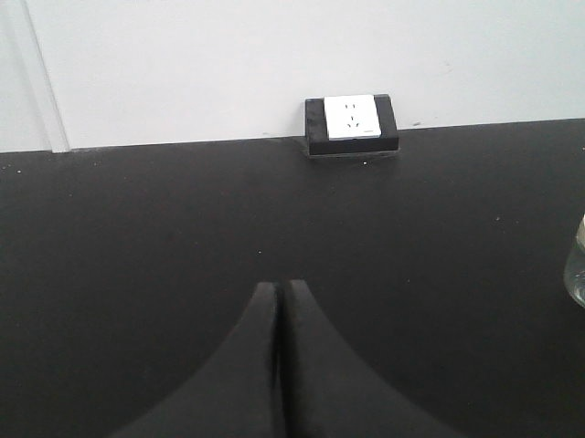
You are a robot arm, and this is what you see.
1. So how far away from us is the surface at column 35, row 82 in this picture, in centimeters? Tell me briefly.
The distance from the camera to the surface at column 35, row 82 is 72.8 centimeters.
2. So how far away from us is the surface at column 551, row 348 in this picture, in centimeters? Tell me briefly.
The distance from the camera to the surface at column 551, row 348 is 37.8 centimeters.
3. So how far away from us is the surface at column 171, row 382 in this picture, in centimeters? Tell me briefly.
The distance from the camera to the surface at column 171, row 382 is 36.4 centimeters.
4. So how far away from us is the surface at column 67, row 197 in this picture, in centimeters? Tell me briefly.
The distance from the camera to the surface at column 67, row 197 is 64.1 centimeters.
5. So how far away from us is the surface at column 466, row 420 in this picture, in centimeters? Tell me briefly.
The distance from the camera to the surface at column 466, row 420 is 32.5 centimeters.
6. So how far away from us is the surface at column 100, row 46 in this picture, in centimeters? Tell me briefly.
The distance from the camera to the surface at column 100, row 46 is 71.2 centimeters.
